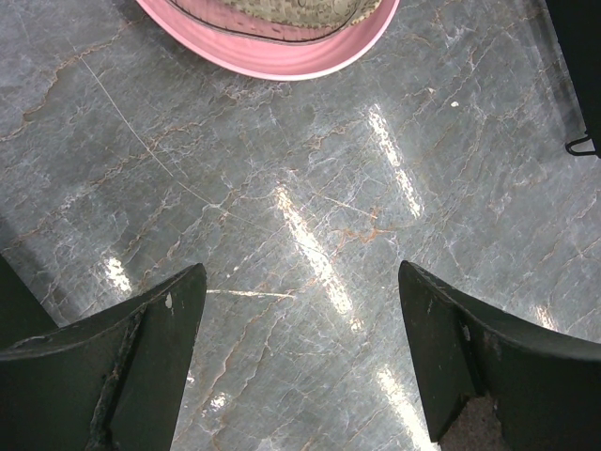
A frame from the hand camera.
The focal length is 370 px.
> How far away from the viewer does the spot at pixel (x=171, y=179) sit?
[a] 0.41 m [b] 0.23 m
b
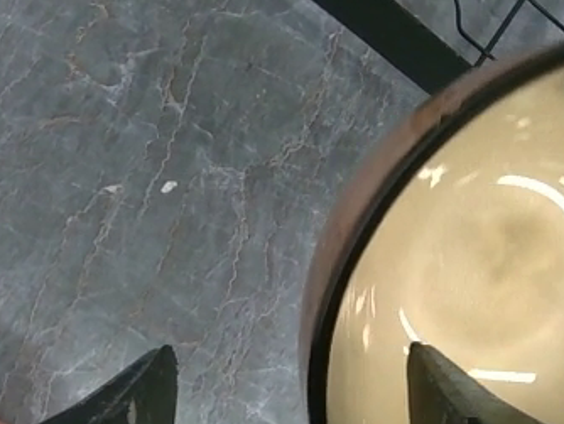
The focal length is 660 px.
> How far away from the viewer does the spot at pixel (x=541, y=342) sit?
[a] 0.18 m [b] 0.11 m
a
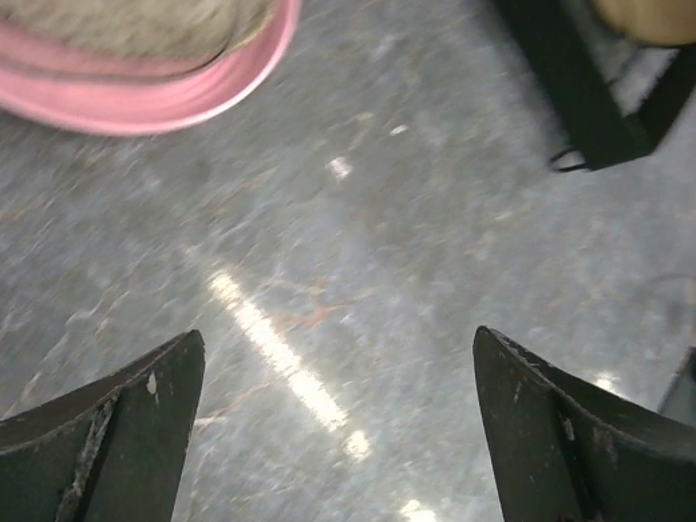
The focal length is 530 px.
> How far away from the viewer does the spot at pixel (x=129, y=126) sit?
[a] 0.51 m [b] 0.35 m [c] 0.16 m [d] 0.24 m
d
